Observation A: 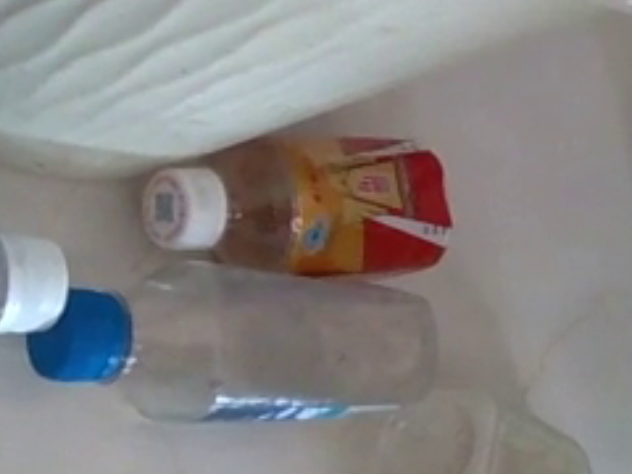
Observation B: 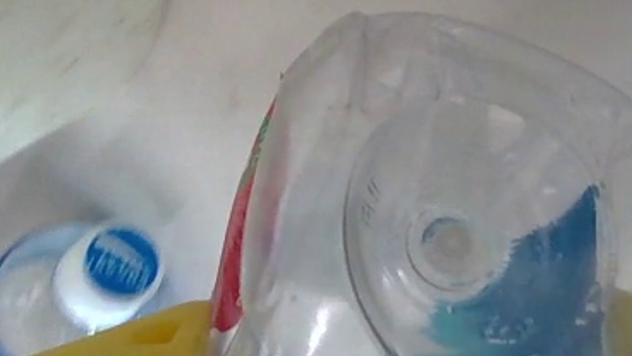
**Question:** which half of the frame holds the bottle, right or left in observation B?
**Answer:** left

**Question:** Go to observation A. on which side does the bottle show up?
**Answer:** left

